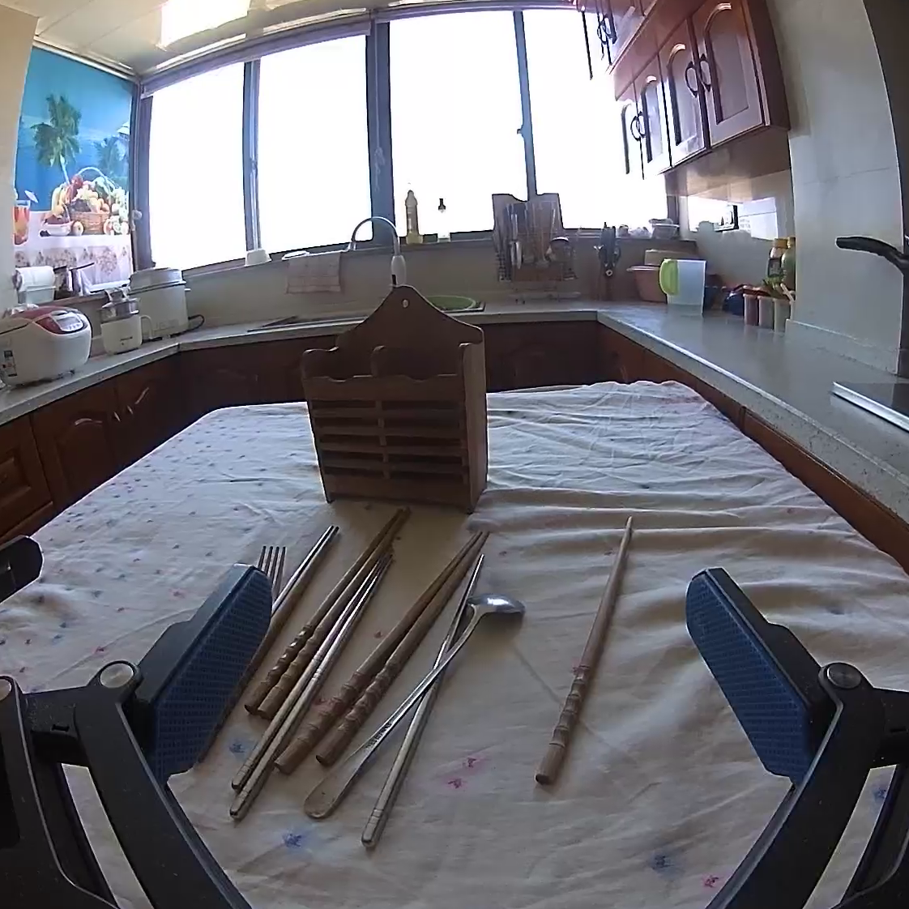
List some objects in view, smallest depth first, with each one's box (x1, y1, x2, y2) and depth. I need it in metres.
- wooden chopstick: [361, 561, 482, 849], 0.147 m
- wooden chopstick: [230, 554, 392, 820], 0.161 m
- metal spoon: [304, 594, 525, 819], 0.162 m
- wooden chopstick: [536, 517, 634, 786], 0.175 m
- wooden chopstick: [316, 534, 488, 766], 0.182 m
- wooden chopstick: [277, 533, 487, 773], 0.271 m
- metal fork: [258, 545, 286, 599], 0.341 m
- wooden chopstick: [245, 507, 410, 713], 0.369 m
- wooden utensil holder: [302, 285, 487, 510], 0.398 m
- white rice cooker: [129, 267, 189, 340], 1.709 m

